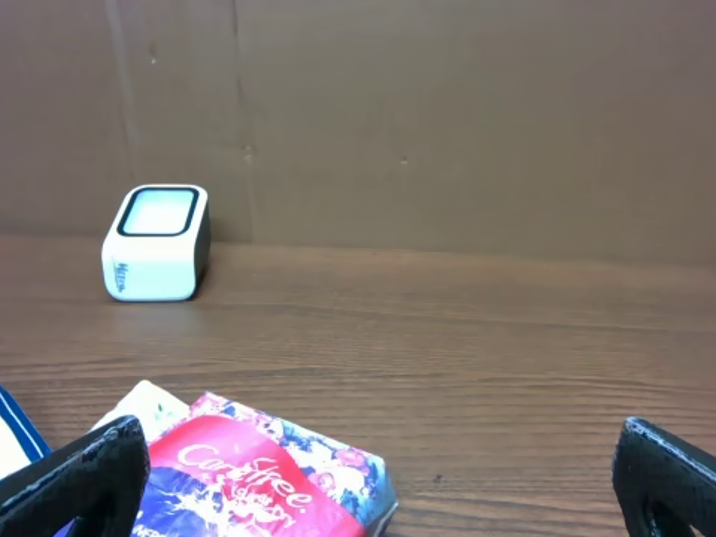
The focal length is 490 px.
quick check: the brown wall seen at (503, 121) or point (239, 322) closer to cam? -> Point (239, 322) is closer.
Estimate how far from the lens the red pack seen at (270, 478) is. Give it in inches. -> Around 9.1 in.
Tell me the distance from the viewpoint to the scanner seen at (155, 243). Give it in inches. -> 19.1 in.
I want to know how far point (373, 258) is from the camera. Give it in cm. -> About 60.0 cm from the camera.
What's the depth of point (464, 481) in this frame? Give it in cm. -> About 30.2 cm.
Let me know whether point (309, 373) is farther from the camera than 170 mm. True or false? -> true
